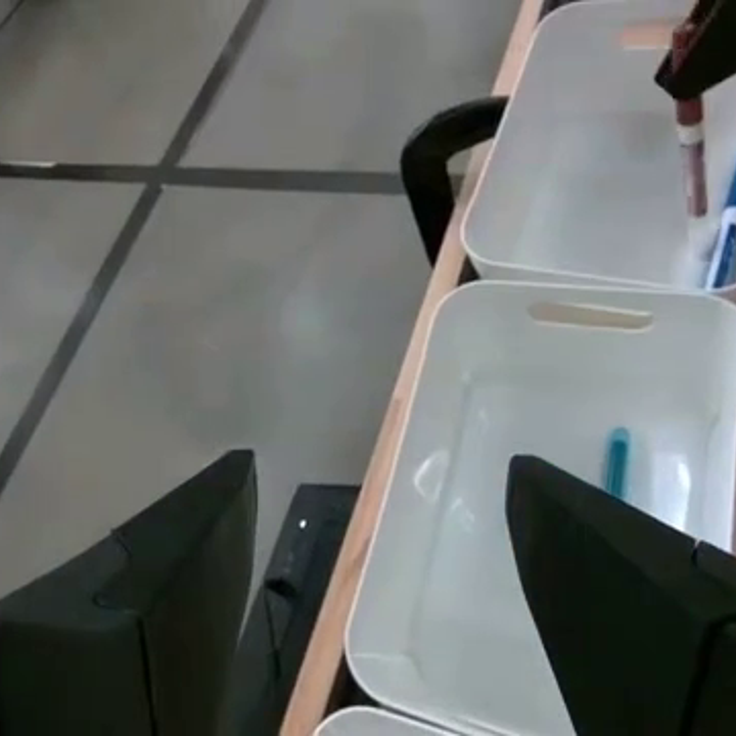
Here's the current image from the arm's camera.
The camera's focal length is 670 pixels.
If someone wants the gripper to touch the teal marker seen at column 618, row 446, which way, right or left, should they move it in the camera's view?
right
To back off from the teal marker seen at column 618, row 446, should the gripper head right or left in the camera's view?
left
